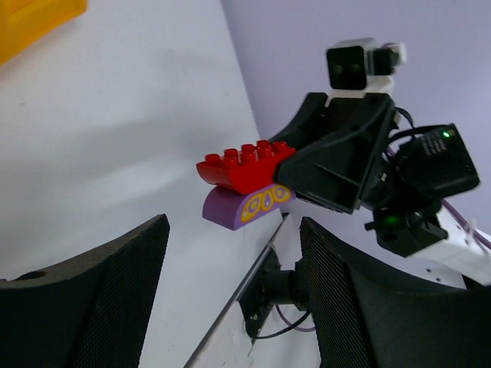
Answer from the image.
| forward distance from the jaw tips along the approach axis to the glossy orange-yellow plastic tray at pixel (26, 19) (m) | 0.151 |
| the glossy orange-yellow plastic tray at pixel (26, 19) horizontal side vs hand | left |
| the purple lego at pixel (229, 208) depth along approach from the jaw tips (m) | 0.026 |
